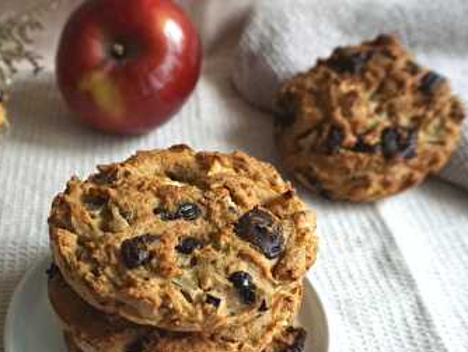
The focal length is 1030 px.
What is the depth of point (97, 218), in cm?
41.1
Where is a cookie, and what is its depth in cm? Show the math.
Location: (184, 239)
Endpoints: (52, 236), (315, 241)
Span in the image = sqrt((315 - 52)**2 + (241 - 236)**2) = 263 px
Actual span ~ 10.2 cm
Depth = focal length * actual span / span in the image = 1030 * 10.2 / 263 = 39.9 cm
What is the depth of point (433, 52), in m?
0.613
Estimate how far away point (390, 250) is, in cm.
51.9
